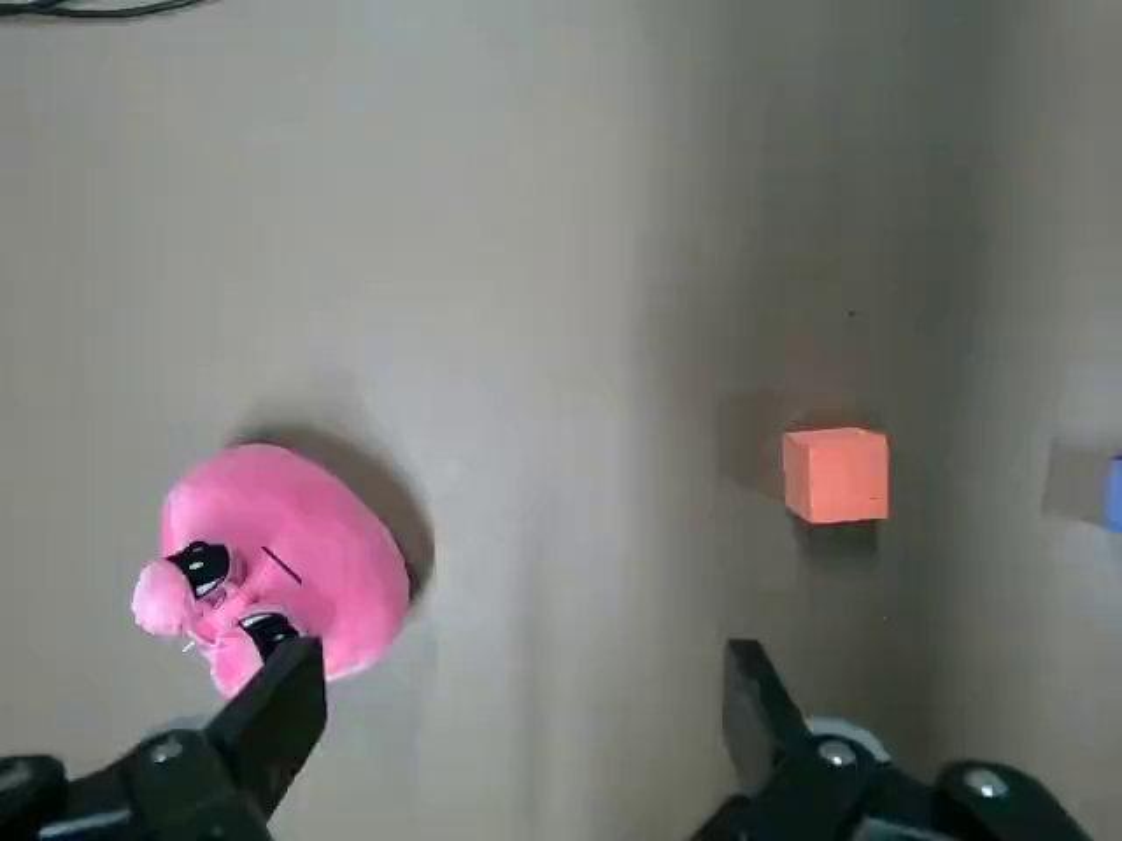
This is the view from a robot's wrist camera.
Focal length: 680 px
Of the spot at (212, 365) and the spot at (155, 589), the spot at (155, 589) is higher.
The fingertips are 411 mm off the table.
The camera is 559 mm above the table.
